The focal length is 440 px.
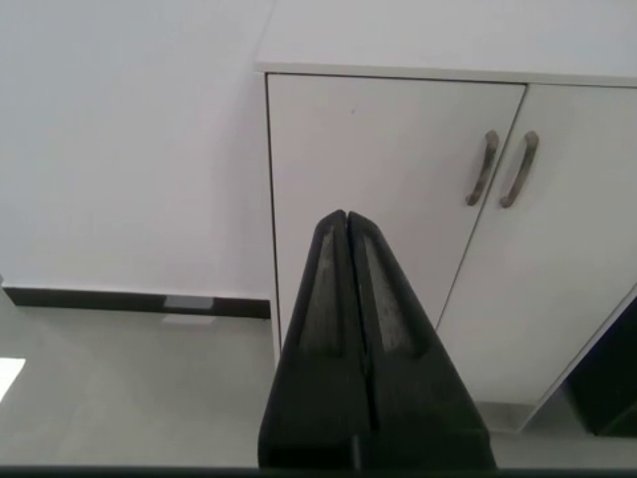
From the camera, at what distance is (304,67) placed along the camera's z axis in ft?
1.40

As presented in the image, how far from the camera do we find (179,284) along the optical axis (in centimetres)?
98.8

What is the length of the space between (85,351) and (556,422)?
105.5 cm

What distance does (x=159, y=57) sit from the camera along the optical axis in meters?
0.63

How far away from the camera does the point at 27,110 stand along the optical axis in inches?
27.37

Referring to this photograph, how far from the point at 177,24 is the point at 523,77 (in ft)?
1.48

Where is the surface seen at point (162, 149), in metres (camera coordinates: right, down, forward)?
(-0.266, -0.152, 0.737)

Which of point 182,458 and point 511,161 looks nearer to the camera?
point 511,161

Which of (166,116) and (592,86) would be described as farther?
(166,116)

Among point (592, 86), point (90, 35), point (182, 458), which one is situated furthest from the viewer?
point (182, 458)

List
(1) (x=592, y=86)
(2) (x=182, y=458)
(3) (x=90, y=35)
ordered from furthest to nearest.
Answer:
(2) (x=182, y=458), (3) (x=90, y=35), (1) (x=592, y=86)

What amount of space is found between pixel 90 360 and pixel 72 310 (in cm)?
15.5

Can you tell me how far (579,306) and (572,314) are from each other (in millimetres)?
19

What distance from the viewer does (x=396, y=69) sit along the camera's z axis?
427mm

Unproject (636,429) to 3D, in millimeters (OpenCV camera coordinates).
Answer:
(661, 397, 899)

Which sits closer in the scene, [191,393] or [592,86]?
[592,86]

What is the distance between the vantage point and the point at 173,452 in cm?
85.2

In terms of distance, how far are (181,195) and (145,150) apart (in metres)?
0.11

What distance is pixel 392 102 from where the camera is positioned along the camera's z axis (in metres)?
0.45

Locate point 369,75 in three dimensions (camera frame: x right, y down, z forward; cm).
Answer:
(5.0, -16.1, 43.0)

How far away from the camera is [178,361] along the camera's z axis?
3.176ft

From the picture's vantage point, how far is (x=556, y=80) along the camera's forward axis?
0.43 meters

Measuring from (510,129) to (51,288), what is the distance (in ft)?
3.35
